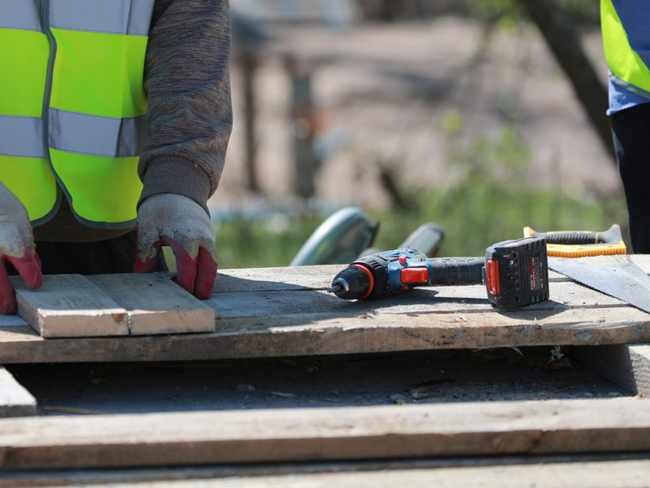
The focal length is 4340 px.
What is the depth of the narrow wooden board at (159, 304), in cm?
462.7
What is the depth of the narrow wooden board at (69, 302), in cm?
461.2
